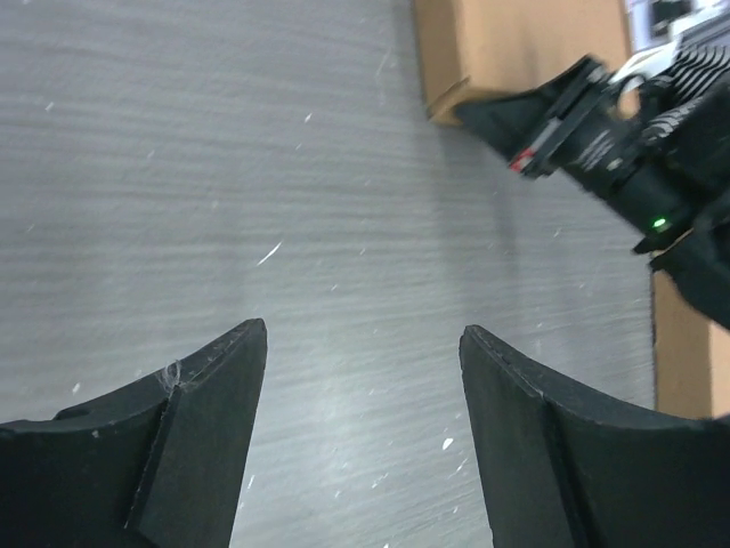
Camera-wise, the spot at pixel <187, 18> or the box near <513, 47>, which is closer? the spot at pixel <187, 18>
